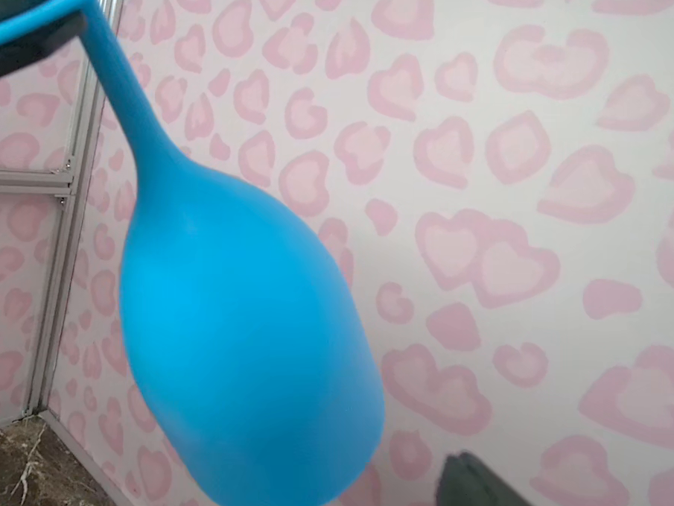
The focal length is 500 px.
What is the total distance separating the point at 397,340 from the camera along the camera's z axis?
565 mm

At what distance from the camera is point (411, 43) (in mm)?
541

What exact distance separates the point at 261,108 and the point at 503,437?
1.340ft

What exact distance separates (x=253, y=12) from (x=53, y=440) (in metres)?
0.701

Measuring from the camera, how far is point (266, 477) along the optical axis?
155 mm

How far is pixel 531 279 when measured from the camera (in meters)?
0.512

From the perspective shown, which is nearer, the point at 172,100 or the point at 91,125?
the point at 172,100

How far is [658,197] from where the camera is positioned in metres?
0.473

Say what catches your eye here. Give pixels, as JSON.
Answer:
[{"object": "blue wine glass", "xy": [249, 354]}]

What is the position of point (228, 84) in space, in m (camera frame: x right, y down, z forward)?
(-0.143, -0.208, 0.637)

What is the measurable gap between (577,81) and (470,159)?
0.330ft

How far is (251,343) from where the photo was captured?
0.431 ft

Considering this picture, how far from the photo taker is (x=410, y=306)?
558 mm

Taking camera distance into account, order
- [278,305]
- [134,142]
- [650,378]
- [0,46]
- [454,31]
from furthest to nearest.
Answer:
[454,31]
[650,378]
[278,305]
[134,142]
[0,46]

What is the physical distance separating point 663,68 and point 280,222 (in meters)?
0.430

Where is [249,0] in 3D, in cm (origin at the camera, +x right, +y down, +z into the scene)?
(-11.0, -30.5, 61.6)

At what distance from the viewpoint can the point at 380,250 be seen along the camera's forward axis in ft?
1.862

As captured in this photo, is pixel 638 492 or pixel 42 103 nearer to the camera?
pixel 638 492
